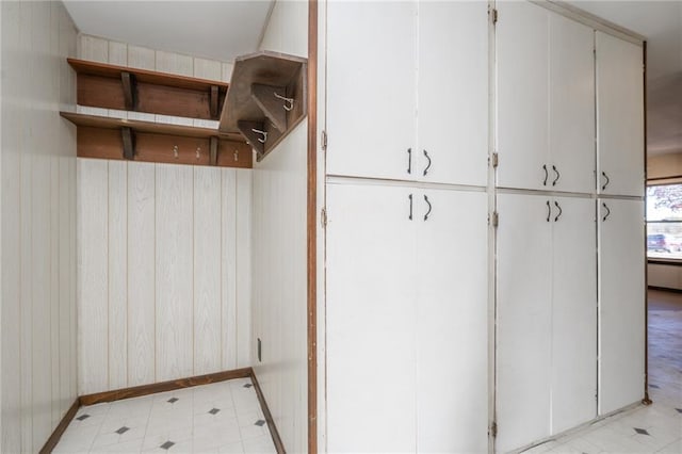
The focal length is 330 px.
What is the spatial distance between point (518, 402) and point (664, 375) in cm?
233

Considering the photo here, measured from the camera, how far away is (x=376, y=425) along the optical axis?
1625 millimetres

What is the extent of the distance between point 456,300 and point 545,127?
1.31m

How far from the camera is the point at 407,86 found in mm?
1714

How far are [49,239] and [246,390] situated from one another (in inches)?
72.5

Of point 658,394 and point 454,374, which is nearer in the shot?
point 454,374

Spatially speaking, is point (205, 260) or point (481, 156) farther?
point (205, 260)

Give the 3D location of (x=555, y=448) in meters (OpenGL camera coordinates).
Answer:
(1.36, -1.40, -2.11)

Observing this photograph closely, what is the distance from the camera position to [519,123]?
2078mm

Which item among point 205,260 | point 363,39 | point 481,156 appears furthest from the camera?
point 205,260

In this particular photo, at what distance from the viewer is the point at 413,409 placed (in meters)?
1.72

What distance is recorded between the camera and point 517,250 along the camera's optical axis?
6.73 feet

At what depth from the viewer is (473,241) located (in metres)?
1.91

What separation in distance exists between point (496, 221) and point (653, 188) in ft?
26.5

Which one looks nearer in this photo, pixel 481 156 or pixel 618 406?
pixel 481 156

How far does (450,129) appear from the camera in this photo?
6.04 feet

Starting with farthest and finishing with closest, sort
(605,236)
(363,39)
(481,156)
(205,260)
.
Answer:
(205,260) → (605,236) → (481,156) → (363,39)

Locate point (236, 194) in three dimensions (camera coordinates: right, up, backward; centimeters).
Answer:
(-98, 30, -312)

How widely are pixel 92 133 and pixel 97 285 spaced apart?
1211 millimetres

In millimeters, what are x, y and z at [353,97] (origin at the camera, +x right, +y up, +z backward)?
(59, 618, -1590)

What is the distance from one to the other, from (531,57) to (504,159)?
71 cm

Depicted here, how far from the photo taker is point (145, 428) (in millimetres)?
2316

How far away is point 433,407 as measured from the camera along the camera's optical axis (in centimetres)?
177
